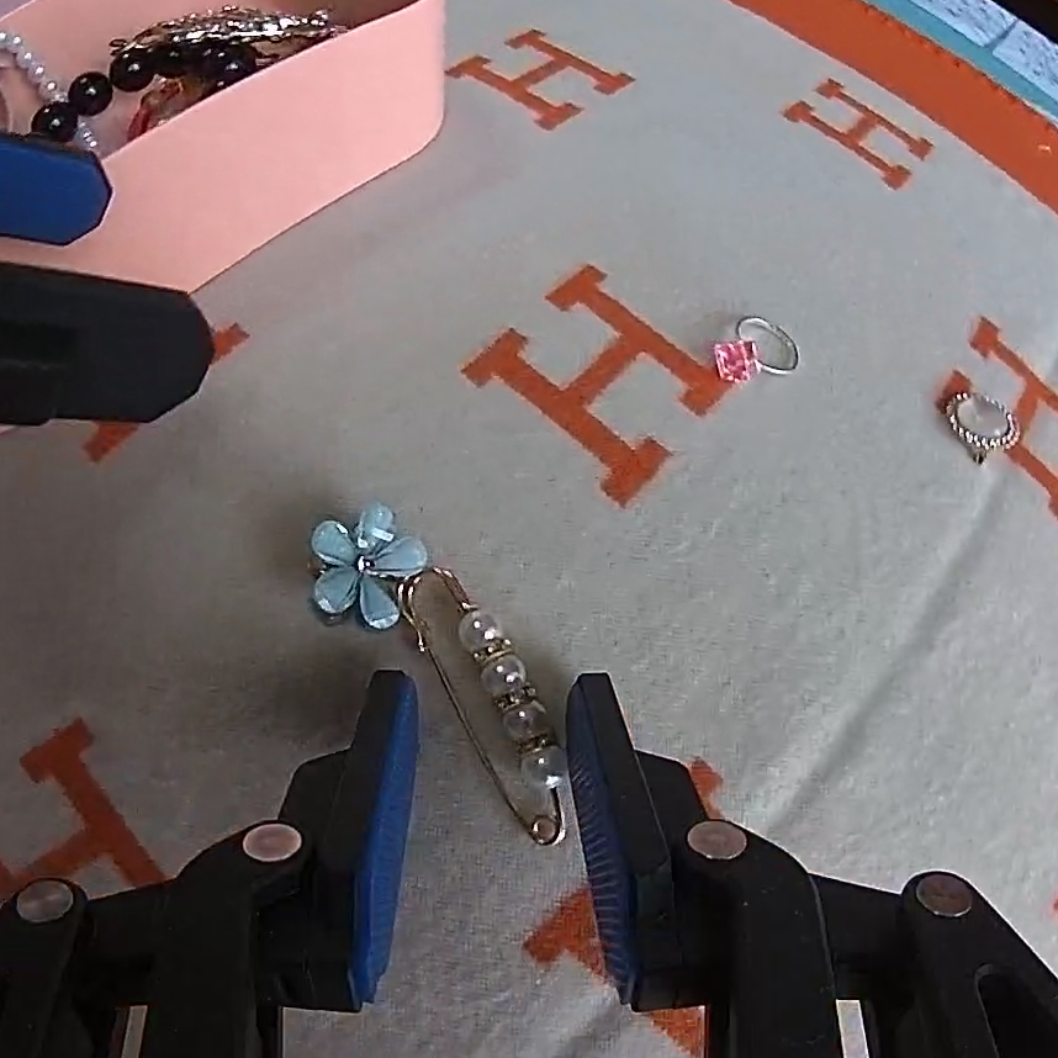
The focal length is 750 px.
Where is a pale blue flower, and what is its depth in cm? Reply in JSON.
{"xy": [361, 555], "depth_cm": 14.7}
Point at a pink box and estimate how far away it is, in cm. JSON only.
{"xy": [252, 160], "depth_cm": 15.7}
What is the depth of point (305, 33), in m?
0.196
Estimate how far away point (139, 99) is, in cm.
21.1
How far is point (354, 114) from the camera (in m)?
0.169
